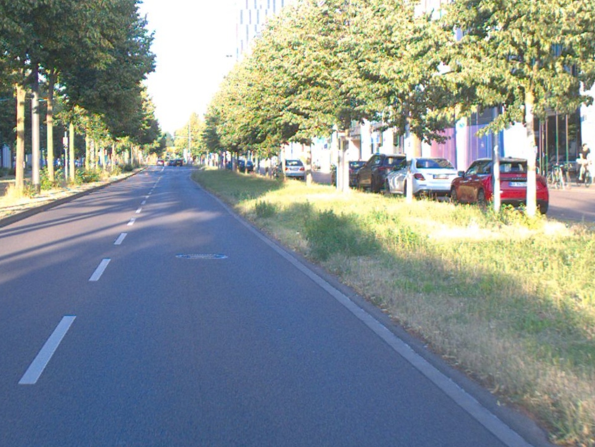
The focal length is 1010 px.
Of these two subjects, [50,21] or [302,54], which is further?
[302,54]

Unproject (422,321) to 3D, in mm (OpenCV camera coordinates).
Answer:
(1118, 834, 9350)

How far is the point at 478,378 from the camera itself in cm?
733

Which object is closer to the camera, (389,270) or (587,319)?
(587,319)

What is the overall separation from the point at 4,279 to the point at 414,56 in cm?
933

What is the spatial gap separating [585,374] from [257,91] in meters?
49.5

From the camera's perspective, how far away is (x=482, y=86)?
56.2 feet

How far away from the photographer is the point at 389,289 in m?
11.4

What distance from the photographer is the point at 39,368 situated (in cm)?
746

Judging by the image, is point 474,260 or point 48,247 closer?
point 474,260

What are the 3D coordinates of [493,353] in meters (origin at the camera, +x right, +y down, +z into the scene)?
(1.44, 0.91, 7.78)

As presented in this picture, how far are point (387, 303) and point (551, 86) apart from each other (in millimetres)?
8628

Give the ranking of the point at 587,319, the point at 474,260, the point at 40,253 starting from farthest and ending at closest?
the point at 40,253, the point at 474,260, the point at 587,319

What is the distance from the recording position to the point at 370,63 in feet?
87.5

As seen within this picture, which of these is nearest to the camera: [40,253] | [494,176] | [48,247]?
[40,253]

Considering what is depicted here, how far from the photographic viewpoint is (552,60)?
17.7 meters

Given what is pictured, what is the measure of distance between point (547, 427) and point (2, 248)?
13.8 meters

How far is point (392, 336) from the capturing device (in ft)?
29.9

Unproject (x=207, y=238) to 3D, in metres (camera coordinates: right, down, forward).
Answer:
(-1.87, 0.29, 20.95)

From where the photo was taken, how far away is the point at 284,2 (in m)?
47.0

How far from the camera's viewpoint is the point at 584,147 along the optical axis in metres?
44.6

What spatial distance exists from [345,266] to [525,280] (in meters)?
3.11

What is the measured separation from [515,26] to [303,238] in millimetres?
5084
